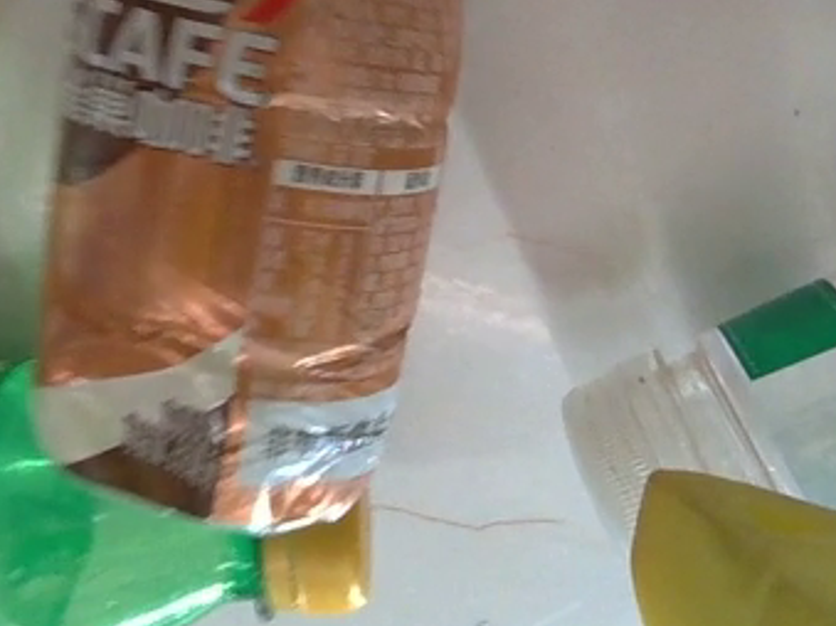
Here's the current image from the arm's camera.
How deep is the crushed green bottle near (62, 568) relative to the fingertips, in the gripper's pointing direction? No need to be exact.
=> Around 4 cm.
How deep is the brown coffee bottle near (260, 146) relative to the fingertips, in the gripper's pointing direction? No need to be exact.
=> Around 4 cm.
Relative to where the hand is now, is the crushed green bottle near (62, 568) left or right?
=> Left.
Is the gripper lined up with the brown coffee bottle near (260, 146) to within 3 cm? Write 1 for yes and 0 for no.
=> 1
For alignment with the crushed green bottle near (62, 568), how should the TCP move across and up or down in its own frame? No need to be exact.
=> Left: 4 cm; down: 6 cm.
